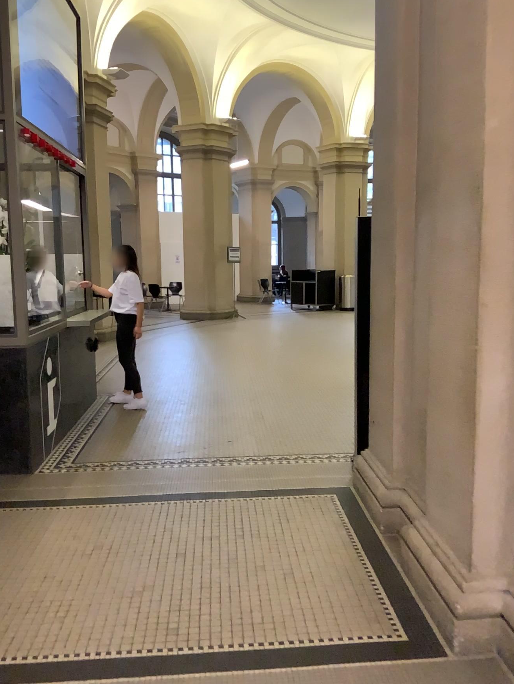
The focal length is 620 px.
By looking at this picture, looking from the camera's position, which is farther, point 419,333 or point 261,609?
point 419,333

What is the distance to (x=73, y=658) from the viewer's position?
2408 millimetres

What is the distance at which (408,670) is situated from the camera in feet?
7.63

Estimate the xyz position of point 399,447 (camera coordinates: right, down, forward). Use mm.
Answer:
(819, 610, 3589)

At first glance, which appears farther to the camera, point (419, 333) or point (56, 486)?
point (56, 486)

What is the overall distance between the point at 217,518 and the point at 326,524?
0.64 m

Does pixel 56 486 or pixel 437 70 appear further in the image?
pixel 56 486

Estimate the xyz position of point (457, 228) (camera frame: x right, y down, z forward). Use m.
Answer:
(0.80, -0.45, 2.45)

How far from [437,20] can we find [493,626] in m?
2.67

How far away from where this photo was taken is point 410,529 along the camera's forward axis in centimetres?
295

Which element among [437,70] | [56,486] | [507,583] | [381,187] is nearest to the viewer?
[507,583]

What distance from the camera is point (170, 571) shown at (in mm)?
3064

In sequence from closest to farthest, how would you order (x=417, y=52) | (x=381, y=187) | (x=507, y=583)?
(x=507, y=583) < (x=417, y=52) < (x=381, y=187)

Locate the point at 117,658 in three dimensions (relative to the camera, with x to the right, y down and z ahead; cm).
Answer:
(-53, 121, 240)

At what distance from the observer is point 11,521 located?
366 cm

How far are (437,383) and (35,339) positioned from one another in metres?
3.02

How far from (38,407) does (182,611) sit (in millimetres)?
2361

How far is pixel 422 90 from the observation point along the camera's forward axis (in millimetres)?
3162

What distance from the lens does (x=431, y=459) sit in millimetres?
2803

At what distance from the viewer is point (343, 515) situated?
372 cm

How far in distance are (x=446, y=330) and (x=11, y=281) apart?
123 inches

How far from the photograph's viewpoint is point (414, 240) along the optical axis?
3.33m

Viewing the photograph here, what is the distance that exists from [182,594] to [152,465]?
5.91 ft
